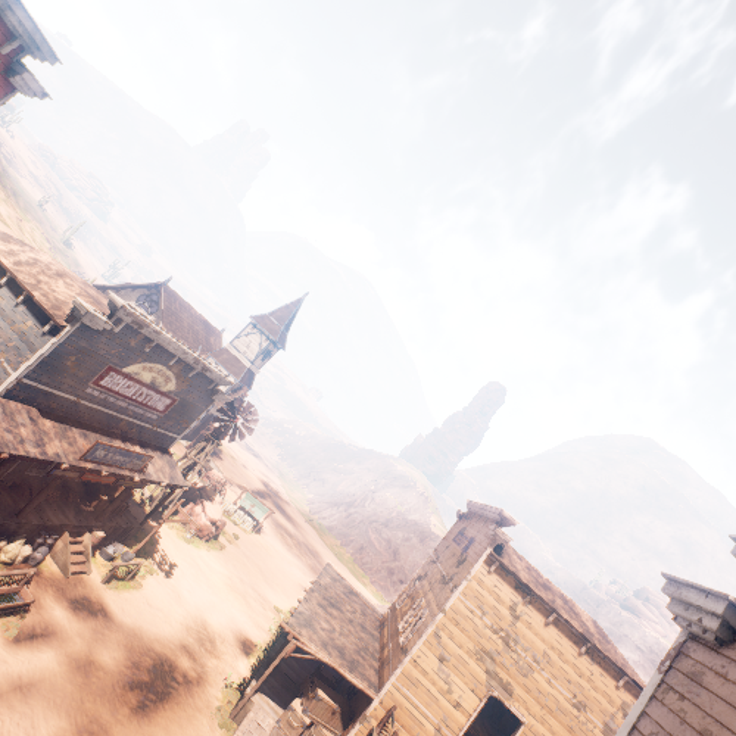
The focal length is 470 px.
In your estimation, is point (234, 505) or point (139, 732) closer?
point (139, 732)

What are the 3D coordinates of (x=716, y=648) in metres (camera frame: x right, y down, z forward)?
(4.14, 3.31, 5.51)

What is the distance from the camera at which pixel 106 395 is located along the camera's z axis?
1946 cm

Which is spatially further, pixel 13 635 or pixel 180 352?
pixel 180 352

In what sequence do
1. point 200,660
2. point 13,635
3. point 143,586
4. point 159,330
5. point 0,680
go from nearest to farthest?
point 0,680 → point 13,635 → point 159,330 → point 200,660 → point 143,586

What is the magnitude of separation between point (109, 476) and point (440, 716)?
15869 millimetres

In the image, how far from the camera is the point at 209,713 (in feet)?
59.7

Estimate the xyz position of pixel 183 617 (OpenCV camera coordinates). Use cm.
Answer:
(-822, 1115, 2216)

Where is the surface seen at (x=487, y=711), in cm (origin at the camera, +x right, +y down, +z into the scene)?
(656, 1850, 2595)

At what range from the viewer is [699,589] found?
5826mm

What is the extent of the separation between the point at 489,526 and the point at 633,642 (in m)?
67.6

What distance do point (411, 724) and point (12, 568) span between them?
50.5ft

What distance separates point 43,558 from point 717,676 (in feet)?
67.6

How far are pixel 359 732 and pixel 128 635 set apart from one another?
371 inches

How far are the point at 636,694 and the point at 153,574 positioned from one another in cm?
2141

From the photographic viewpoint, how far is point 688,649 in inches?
231

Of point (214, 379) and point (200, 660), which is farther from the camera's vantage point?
point (214, 379)

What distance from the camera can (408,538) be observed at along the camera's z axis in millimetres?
64225

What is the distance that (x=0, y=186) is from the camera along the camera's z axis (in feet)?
204

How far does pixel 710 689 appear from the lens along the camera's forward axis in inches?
205

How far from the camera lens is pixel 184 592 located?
24.1 metres

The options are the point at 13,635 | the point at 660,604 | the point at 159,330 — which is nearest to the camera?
the point at 13,635

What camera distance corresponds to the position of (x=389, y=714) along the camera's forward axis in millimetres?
18321
